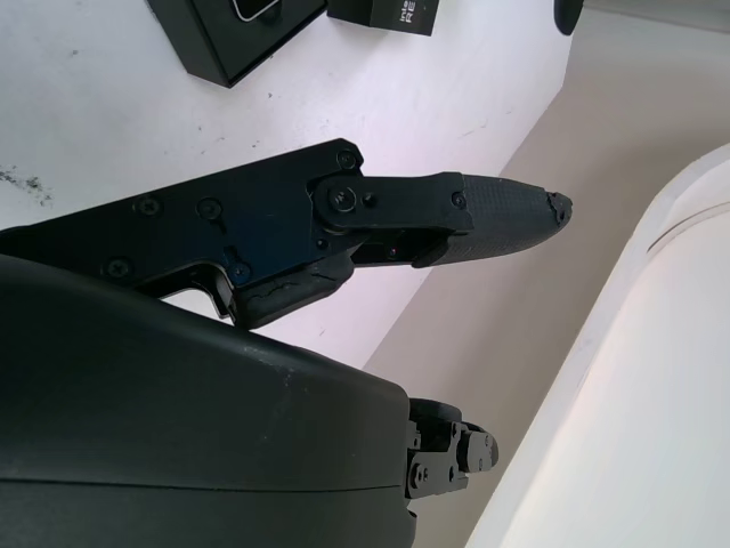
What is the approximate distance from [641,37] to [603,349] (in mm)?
1041

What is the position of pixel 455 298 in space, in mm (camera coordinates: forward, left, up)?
(1150, -207, -60)

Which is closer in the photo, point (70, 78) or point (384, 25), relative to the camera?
point (70, 78)

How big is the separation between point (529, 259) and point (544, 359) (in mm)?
259

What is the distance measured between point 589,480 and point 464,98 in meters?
0.73

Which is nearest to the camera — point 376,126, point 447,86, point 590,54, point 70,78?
point 70,78

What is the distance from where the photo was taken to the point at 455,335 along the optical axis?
1.12 metres

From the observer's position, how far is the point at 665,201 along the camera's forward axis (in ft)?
2.89

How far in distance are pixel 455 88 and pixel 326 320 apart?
1.073ft

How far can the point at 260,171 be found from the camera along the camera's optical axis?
0.08 metres

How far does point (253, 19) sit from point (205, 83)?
5.3cm

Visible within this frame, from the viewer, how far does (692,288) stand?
0.97 m

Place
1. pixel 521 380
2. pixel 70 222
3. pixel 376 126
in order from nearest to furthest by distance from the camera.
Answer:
pixel 70 222
pixel 376 126
pixel 521 380

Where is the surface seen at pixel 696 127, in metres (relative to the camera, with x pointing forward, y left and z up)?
(1.178, -0.854, 0.392)

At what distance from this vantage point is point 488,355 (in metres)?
1.08

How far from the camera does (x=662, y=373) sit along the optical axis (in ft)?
2.95

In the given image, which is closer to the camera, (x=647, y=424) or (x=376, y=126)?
(x=376, y=126)

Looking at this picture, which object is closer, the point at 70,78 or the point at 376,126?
the point at 70,78

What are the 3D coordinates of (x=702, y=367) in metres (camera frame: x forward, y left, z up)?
(0.886, -0.653, -0.183)

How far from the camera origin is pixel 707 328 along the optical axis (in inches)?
36.20

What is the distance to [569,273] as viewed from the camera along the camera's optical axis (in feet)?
3.67

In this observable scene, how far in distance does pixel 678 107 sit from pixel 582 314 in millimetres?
661

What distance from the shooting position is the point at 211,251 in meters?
0.08
